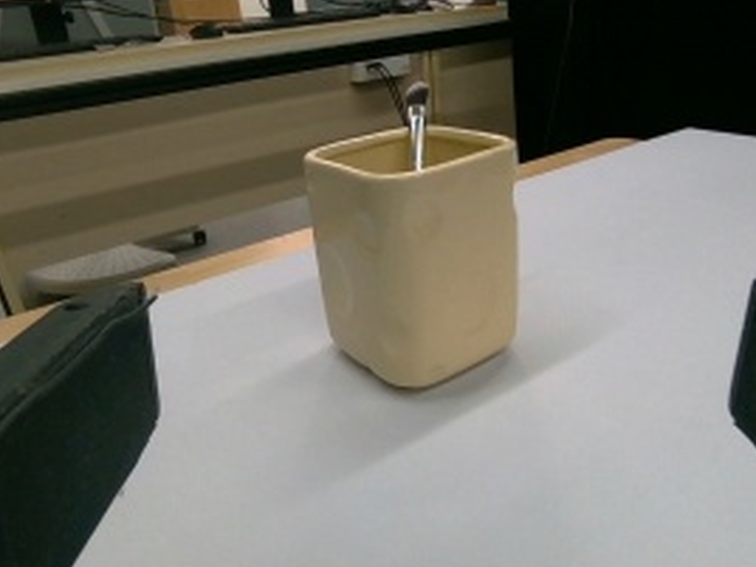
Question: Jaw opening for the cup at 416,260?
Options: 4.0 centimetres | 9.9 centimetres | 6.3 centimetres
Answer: 9.9 centimetres

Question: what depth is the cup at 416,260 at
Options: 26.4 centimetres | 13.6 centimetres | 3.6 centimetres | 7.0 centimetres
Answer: 26.4 centimetres

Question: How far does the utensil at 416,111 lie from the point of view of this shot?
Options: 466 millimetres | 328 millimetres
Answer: 328 millimetres

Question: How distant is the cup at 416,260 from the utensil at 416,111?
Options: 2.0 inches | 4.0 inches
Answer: 4.0 inches

